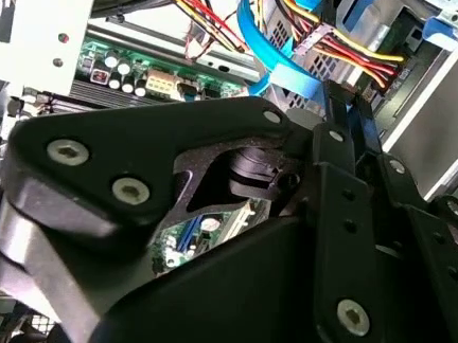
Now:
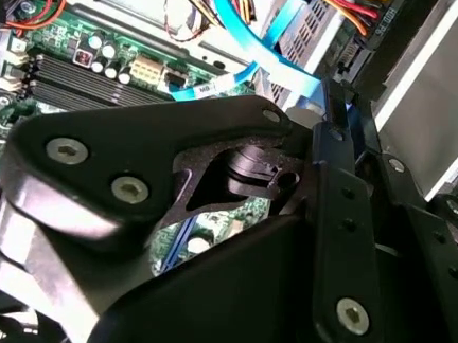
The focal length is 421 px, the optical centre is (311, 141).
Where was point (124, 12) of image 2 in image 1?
[136, 30]
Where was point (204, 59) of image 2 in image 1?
[210, 65]
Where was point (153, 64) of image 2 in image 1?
[165, 76]
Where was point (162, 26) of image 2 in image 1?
[172, 40]
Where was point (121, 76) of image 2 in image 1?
[137, 90]
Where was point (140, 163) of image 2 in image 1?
on the gripper
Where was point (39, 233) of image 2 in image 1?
on the gripper
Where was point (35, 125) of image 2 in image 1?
on the gripper
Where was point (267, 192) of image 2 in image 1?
on the gripper
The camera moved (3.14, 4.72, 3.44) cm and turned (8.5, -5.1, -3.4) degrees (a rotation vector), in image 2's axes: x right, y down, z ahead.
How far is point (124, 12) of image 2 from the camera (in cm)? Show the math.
In image 1: (136, 30)
Lens distortion: small
With the camera's turn undone = (136, 30) rotated by (-8.5, 5.1, 3.4) degrees = (187, 89)
Shift in y = 89 - 12 = 77 px
Pixels from centre = 89 - 141 = -52 px
Depth = (focal length * move down - pixels from centre * move ahead) / shift = (421 * 4.72 - (-52) * 3.44) / 77 = (1987.12 - (-178.88)) / 77 = 2166 / 77 = 28.1 cm
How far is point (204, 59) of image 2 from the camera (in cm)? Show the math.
In image 1: (210, 65)
Lens distortion: small
With the camera's turn undone = (210, 65) rotated by (-8.5, 5.1, 3.4) degrees = (253, 124)
Shift in y = 124 - 59 = 65 px
Pixels from centre = 124 - 141 = -17 px
Depth = (focal length * move down - pixels from centre * move ahead) / shift = (421 * 4.72 - (-17) * 3.44) / 65 = (1987.12 - (-58.48)) / 65 = 2045.6 / 65 = 31.5 cm
